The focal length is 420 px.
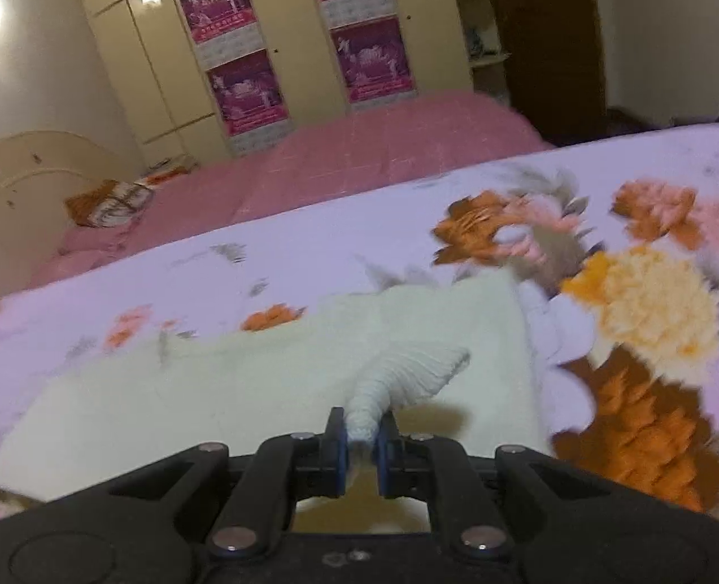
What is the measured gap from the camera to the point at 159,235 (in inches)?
57.42

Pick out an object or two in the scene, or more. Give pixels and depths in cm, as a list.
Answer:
- pale cloth [235,387]: 25.5 cm

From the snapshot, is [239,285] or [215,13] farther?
[215,13]

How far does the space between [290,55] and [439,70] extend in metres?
0.864

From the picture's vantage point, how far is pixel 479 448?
17.3 cm

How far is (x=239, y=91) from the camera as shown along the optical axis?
7.369 ft

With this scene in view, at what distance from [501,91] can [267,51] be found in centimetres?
156.9

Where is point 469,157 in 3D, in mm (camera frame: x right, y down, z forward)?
(320, -397, 1173)

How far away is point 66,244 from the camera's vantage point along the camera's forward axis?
1.533 meters

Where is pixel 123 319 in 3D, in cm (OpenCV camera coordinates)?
(-23.6, 2.4, 37.7)

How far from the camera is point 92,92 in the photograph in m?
1.875

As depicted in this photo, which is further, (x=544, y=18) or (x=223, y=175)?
(x=544, y=18)

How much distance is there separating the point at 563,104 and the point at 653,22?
98.7 centimetres

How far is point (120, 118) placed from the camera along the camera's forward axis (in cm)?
214.7

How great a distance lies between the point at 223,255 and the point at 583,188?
35.2 cm

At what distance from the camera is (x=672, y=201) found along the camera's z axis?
11.29 inches

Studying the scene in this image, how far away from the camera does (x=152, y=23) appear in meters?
1.923

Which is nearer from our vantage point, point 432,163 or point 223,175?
point 432,163
